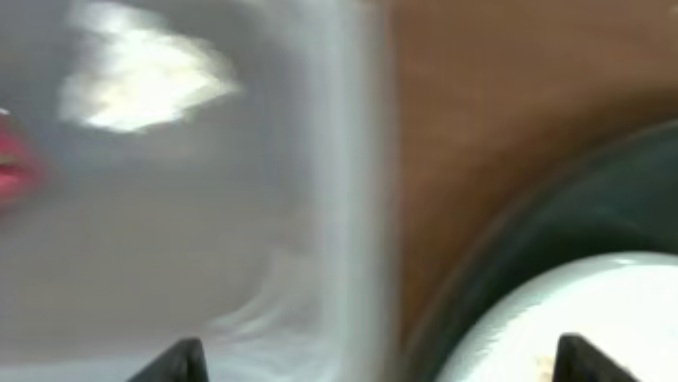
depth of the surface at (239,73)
~28 cm

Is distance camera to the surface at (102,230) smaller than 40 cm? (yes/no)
yes

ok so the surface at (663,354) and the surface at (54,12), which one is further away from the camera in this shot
the surface at (54,12)

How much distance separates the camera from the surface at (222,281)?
~26 cm

